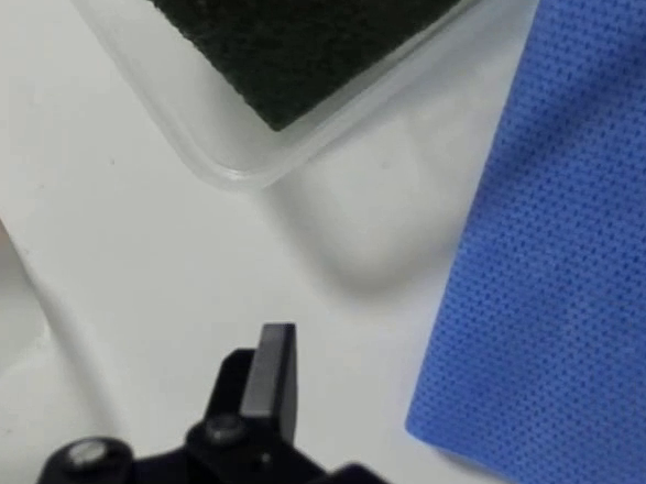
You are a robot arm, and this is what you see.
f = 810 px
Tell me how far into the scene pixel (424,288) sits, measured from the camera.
32.9 cm

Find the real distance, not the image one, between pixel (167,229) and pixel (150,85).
6.5 cm

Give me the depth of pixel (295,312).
35.8 cm

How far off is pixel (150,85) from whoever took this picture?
34.9 cm

